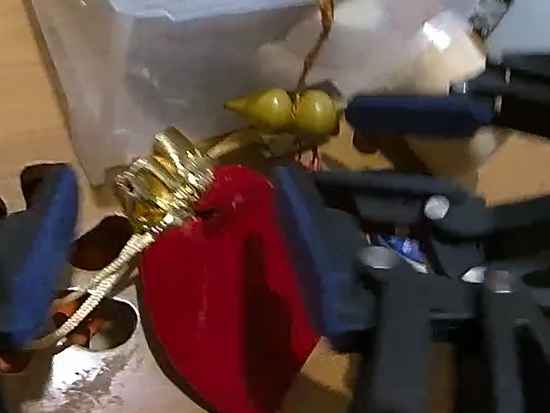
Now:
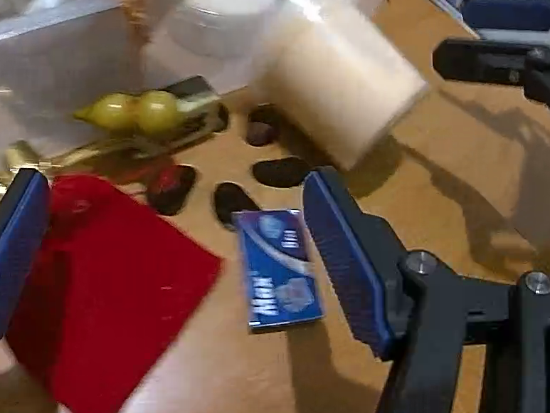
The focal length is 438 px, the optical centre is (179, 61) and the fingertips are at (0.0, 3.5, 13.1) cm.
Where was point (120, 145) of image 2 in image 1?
[249, 140]
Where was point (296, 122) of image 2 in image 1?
[407, 137]
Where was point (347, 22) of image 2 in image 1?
[467, 54]
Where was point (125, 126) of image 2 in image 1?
[284, 123]
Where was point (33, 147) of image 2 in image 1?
[183, 134]
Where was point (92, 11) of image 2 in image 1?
[290, 3]
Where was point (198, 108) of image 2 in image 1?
[337, 113]
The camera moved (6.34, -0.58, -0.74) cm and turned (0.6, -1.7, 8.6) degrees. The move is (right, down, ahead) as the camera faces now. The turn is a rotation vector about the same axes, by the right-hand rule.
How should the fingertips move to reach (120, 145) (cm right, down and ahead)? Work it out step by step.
Same point in image 1: (249, 140)
Lens distortion: small
With the camera's turn undone = (249, 140) rotated by (-0.6, 1.7, -8.6) degrees = (274, 133)
Disparity in x = 274 - 120 = 154 px
Pixels from centre = 274 - 179 = 95 px
Depth = (focal length * move right - pixels from centre * move ahead) / disparity = (438 * 6.34 - 95 * (-0.74)) / 154 = (2776.92 - (-70.3)) / 154 = 2847.22 / 154 = 18.5 cm
Right of the camera = (x - centre x) * depth / focal length = (120 - 179) * 18.5 / 438 = -2.5 cm
Down from the camera = (y - centre y) * depth / focal length = (145 - 61) * 18.5 / 438 = 3.5 cm
From the fingertips = (right, down, depth) - fingertips = (-2.5, 3.5, 18.5) - (0.0, 3.5, 13.1) = (-2.5, 0.0, 5.4) cm
Would the fingertips close on that exact spot? no
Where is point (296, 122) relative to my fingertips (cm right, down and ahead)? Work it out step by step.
Same point in image 1: (407, 137)
Lens distortion: too large to triangulate
Estimated depth: about 18.6 cm
Right of the camera: about 5.1 cm
Down from the camera: about 2.7 cm
From the fingertips = (right, down, depth) - fingertips = (5.1, 2.7, 18.6) - (0.0, 3.5, 13.1) = (5.1, -0.8, 5.5) cm
Would the fingertips close on that exact spot? no
